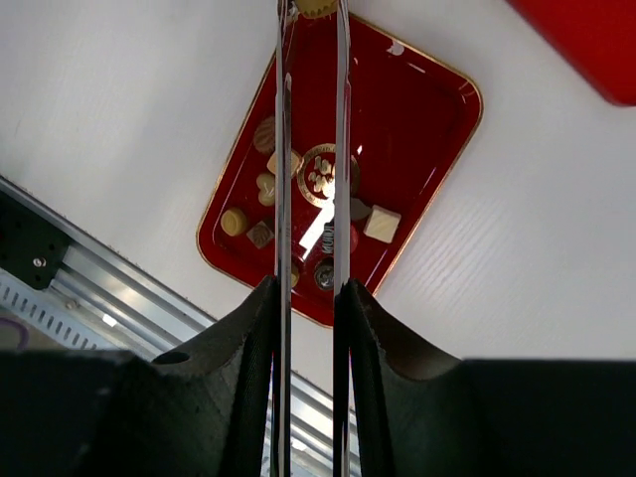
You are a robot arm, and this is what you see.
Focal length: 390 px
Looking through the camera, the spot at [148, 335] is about 40.3 centimeters away.
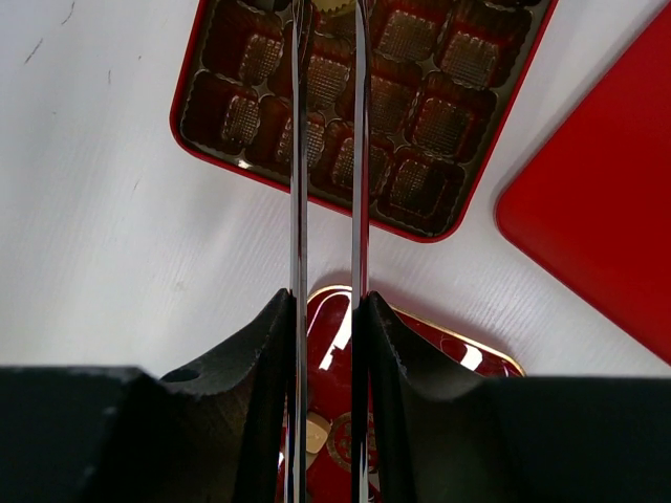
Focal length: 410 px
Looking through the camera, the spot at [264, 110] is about 26.1 centimeters away.
